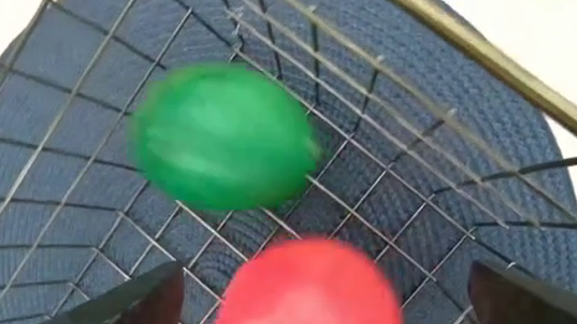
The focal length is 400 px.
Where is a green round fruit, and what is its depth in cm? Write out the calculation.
Location: (223, 138)
Edges: (132, 136), (313, 136)
Span in the image = 313 - 132 = 181 px
Actual span ≈ 6.9 cm
Distance = focal length · actual span / span in the image = 400 · 6.9 / 181 = 15.2 cm
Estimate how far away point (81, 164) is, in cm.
23.7
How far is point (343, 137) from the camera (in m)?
0.207
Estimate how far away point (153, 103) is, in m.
0.143
